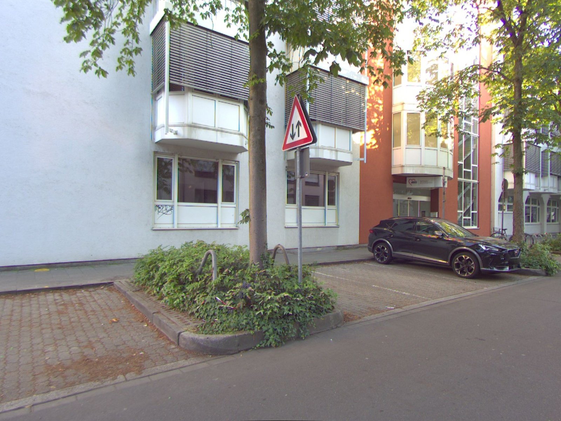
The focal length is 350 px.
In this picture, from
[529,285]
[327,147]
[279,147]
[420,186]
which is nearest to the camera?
[279,147]

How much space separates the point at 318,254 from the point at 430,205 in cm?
1085

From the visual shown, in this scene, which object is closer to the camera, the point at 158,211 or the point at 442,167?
the point at 158,211

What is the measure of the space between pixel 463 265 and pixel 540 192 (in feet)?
83.6

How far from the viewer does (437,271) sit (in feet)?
31.9

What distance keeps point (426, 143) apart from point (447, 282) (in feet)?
44.9

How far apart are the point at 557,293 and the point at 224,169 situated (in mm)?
11021

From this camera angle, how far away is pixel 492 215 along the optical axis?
75.2 ft

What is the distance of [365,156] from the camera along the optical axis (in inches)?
617

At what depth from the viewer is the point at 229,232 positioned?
11.2 metres

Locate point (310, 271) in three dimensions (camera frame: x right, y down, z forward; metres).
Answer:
(0.78, 1.54, 8.99)

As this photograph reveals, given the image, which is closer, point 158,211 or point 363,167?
point 158,211

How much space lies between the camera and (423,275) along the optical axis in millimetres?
8789

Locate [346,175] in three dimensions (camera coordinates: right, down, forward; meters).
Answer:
(2.77, -1.39, 14.51)

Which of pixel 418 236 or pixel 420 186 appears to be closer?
pixel 418 236

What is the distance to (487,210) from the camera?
75.3ft

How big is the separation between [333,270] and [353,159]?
22.1 feet

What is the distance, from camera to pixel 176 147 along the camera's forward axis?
402 inches

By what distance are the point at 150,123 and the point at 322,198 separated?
22.7ft

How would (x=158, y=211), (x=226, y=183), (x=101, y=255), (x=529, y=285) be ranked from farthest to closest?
(x=226, y=183)
(x=158, y=211)
(x=101, y=255)
(x=529, y=285)

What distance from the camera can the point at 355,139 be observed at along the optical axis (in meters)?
14.8

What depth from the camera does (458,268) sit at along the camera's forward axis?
30.3 feet

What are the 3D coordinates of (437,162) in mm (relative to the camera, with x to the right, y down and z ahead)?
(7593, -2230, 16655)
